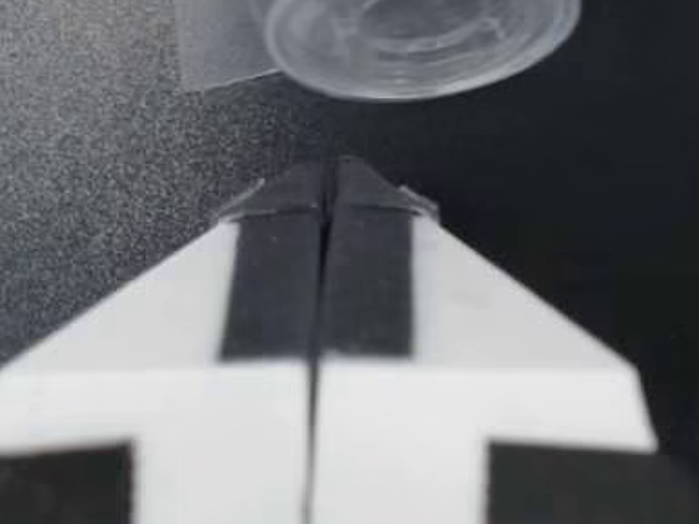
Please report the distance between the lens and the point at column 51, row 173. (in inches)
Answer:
The point at column 51, row 173 sits 7.6 inches from the camera.
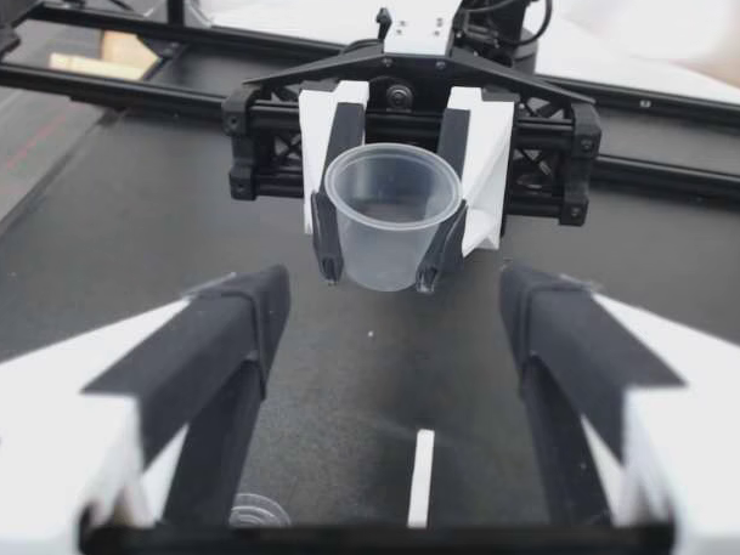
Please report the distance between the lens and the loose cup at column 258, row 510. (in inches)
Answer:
The loose cup at column 258, row 510 sits 15.0 inches from the camera.
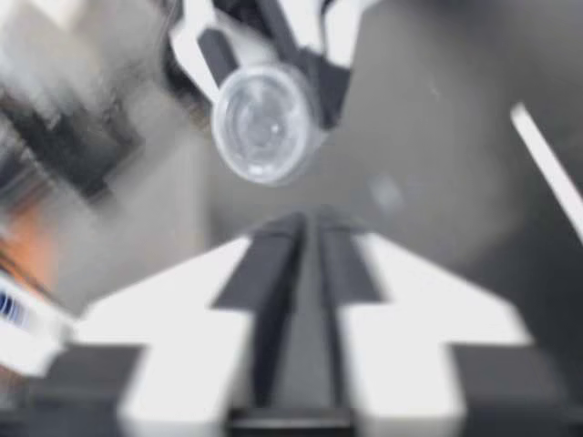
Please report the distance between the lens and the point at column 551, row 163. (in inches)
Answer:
The point at column 551, row 163 sits 13.5 inches from the camera.
